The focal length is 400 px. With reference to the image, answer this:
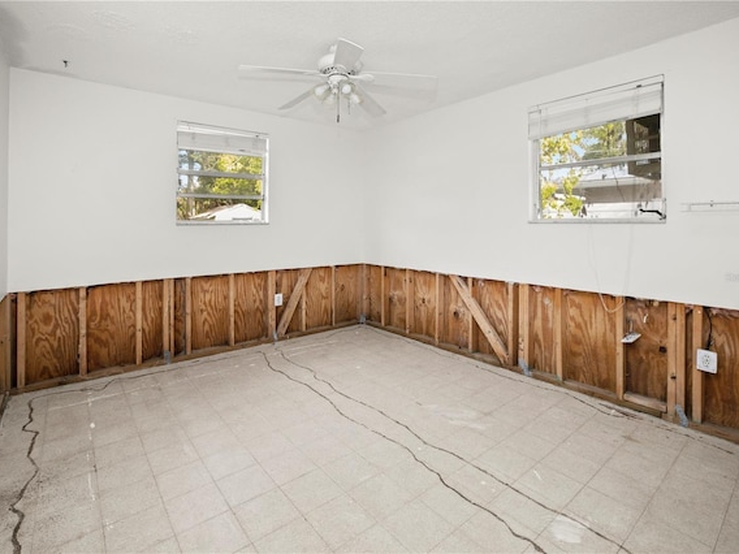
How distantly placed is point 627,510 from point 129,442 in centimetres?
300

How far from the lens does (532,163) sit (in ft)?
12.9

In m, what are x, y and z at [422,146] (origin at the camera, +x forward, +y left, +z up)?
(4.97, -0.64, 1.62)

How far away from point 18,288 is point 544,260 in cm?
475

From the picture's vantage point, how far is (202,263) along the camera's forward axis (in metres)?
4.43

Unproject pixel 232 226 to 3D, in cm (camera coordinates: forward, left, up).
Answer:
(462, 161, 58)

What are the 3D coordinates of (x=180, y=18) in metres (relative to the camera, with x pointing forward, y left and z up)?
(2.64, 1.28, 1.74)

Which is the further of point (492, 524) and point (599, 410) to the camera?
point (599, 410)

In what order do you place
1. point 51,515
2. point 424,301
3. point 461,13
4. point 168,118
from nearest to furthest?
point 51,515 → point 461,13 → point 168,118 → point 424,301

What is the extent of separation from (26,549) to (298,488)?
123 centimetres

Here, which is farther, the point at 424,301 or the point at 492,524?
the point at 424,301

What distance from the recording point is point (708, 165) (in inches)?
114

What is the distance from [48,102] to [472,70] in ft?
12.4

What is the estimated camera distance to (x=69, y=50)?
303 cm

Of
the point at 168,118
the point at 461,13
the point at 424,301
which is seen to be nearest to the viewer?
the point at 461,13

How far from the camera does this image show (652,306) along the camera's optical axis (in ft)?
10.7

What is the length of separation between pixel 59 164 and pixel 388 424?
12.0 feet

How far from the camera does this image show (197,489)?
7.14ft

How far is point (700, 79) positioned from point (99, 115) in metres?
4.96

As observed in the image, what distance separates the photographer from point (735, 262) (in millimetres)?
2814

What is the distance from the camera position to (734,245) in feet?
9.24

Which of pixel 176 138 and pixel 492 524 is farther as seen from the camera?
pixel 176 138

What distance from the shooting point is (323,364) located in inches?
167
